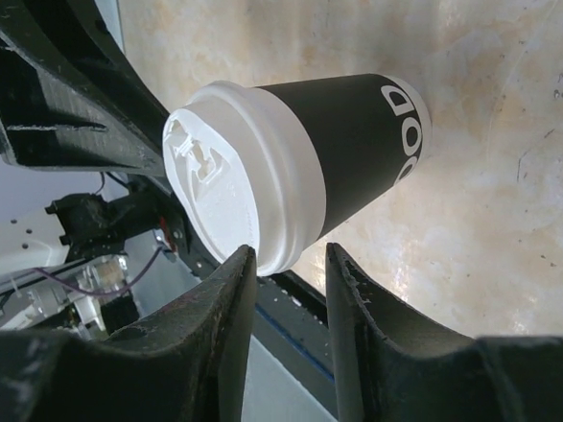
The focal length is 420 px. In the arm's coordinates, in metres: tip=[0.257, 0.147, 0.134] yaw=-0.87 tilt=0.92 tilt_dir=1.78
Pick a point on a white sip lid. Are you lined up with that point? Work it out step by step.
White sip lid: pixel (240, 158)
Spot straight below the gripper: (466, 163)
Offset right in the picture ≈ -0.025 m
Offset up in the picture ≈ 0.029 m
Picture right, in the arm's axes = (cos(yaw), sin(yaw)) = (cos(-0.87), sin(-0.87)) = (0.645, -0.764)
Picture up, in the arm's axes = (-sin(yaw), cos(yaw)) = (0.764, 0.645)
Move = offset right × picture right + offset up × picture up = -0.025 × (0.645, -0.764) + 0.029 × (0.764, 0.645) = (0.006, 0.038) m
Target = tip + move = (0.257, 0.147) + (0.006, 0.038) = (0.263, 0.185) m
Distance to move = √(0.006² + 0.038²) = 0.038 m
Lined up (within 0.02 m)? 0.038 ≥ 0.02, so no
